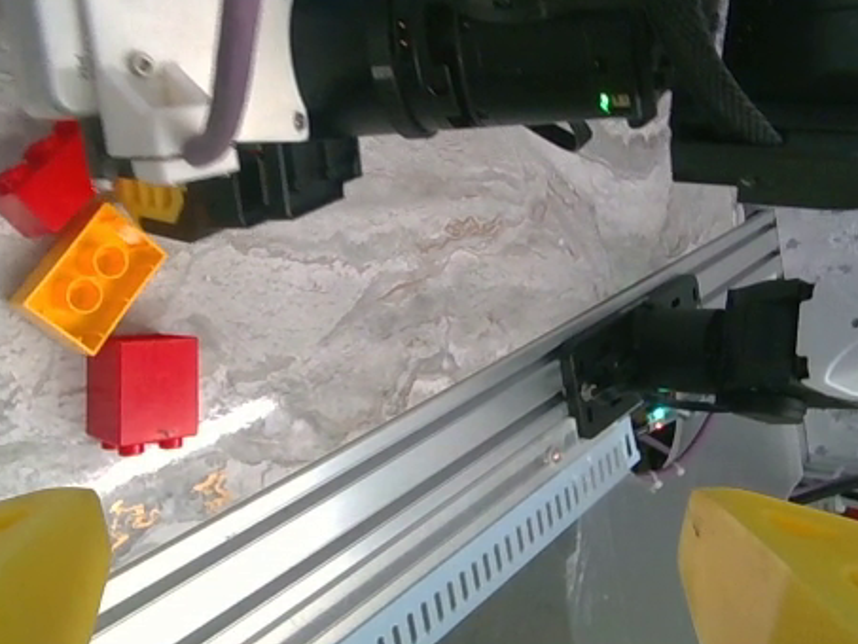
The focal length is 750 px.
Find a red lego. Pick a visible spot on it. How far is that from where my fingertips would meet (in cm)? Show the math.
Where the fingertips would meet: pixel (392, 528), depth: about 9.3 cm
Red lego: pixel (143, 379), depth: about 27.3 cm
Forward = object depth - fingertip depth = 27.3 - 9.3 = 18.0 cm
Right of the fingertips: about -8.9 cm
Down from the fingertips: about 1.3 cm
Distance = sqrt(forward^2 + right^2 + down^2) = sqrt(18.0^2 + (-8.9)^2 + 1.3^2) = 20.1 cm
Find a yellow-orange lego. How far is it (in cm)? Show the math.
Pixel: (101, 262)
Edges: (49, 331), (132, 224)
Size in pixels = sqrt((132 - 49)^2 + (331 - 224)^2) = 135 px
Actual size: about 4.8 cm
Distance = focal length * actual size / size in pixels = 750 * 4.8 / 135 = 26.7 cm
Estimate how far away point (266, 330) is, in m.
0.346
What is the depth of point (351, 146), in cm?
27.7
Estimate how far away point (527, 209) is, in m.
0.487
